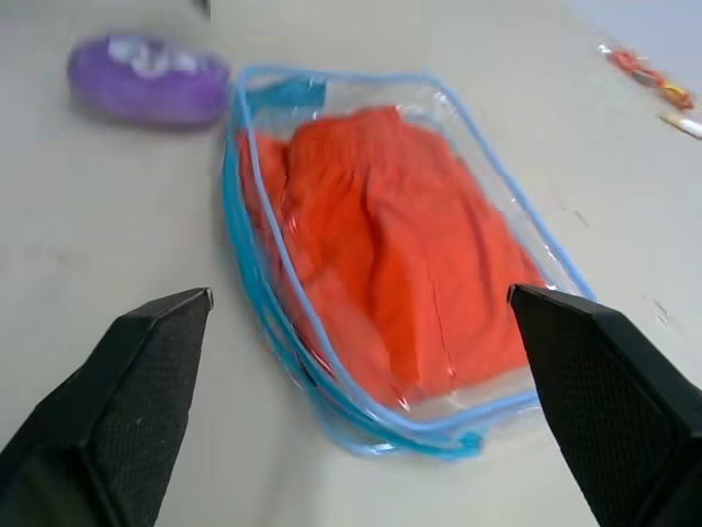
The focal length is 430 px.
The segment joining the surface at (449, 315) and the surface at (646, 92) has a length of 0.546 meters.
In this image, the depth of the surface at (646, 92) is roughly 0.557 meters.
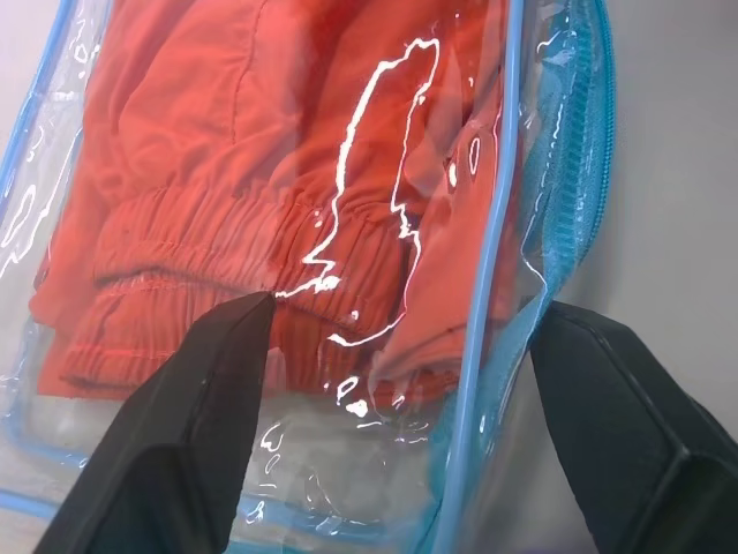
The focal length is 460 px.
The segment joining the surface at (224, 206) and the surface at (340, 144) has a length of 0.033 meters.
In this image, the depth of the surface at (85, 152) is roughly 0.137 meters.
